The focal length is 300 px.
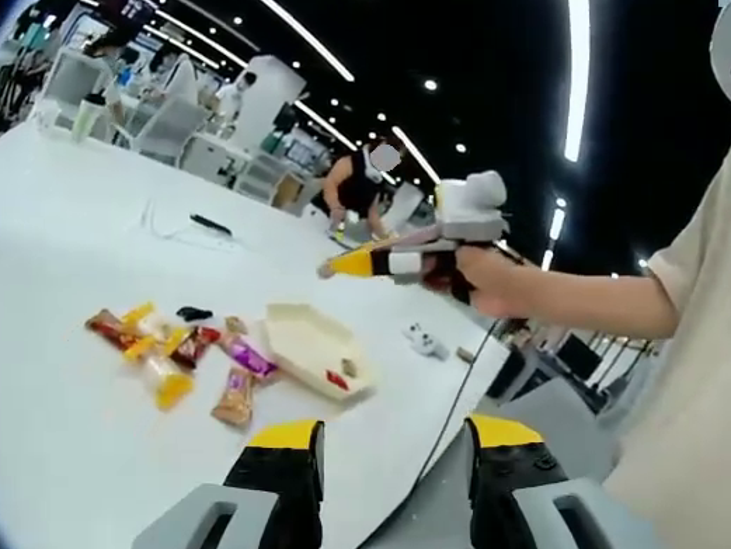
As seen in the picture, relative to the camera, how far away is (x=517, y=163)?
3774 mm

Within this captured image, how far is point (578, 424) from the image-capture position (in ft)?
1.032

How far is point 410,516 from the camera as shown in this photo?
0.836ft

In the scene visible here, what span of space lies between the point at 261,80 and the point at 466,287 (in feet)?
18.678

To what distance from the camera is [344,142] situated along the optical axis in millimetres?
5483

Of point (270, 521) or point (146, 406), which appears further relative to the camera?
point (146, 406)

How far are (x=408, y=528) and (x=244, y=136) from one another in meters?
5.037

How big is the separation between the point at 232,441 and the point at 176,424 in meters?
0.057

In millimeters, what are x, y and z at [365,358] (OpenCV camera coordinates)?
(-1, 156, 541)

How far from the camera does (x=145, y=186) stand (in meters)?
0.602

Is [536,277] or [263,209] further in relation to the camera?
[263,209]

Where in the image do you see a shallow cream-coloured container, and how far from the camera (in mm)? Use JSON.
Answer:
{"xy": [310, 344], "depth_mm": 482}

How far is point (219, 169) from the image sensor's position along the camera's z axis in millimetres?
2649

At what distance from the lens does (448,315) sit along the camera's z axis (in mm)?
1525

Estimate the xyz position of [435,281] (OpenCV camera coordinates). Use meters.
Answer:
(0.083, 0.008, 0.346)

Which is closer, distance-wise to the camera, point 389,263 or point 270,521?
point 270,521

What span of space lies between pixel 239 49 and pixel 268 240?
6.310m

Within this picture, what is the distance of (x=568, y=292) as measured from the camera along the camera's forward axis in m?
0.267
